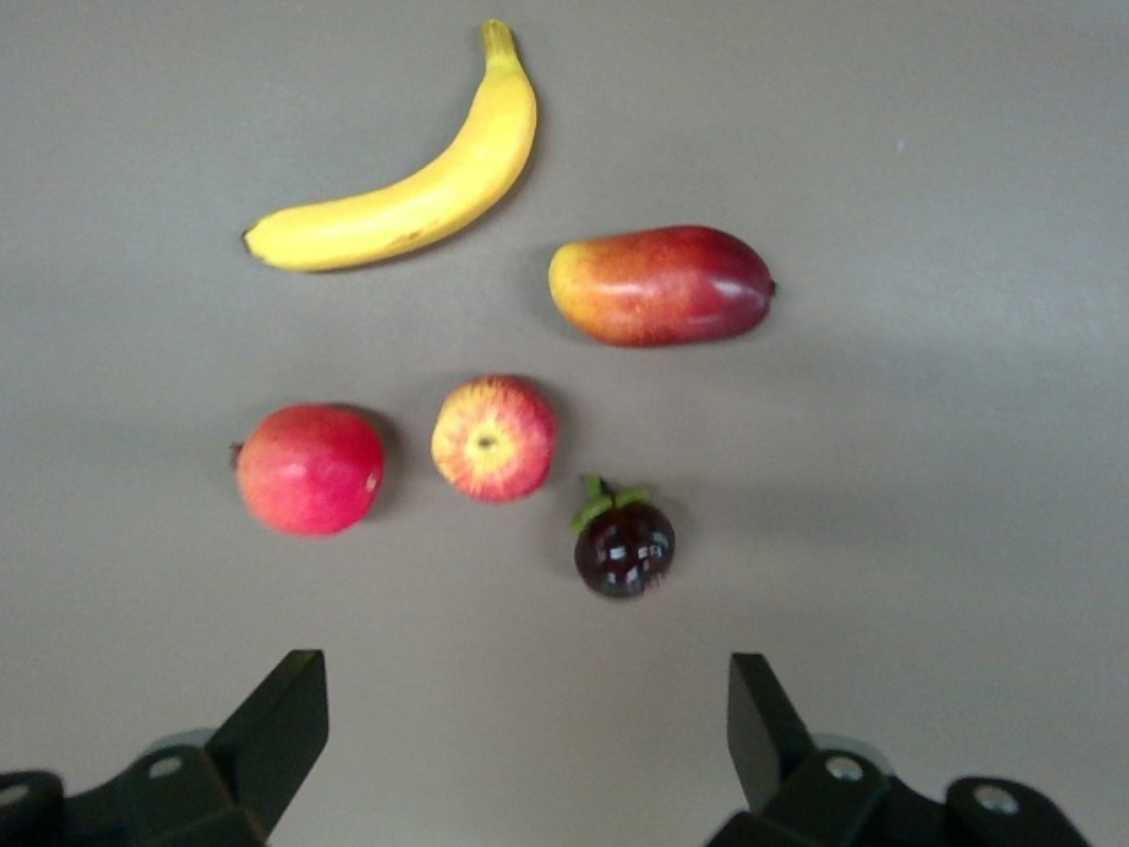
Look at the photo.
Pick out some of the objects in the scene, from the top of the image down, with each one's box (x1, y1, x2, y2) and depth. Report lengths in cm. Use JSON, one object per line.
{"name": "yellow banana", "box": [243, 19, 536, 272], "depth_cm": 36.7}
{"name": "red apple", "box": [549, 226, 774, 348], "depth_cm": 35.3}
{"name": "red apple", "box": [430, 374, 557, 503], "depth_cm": 36.5}
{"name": "red apple", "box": [235, 404, 385, 536], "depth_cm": 36.6}

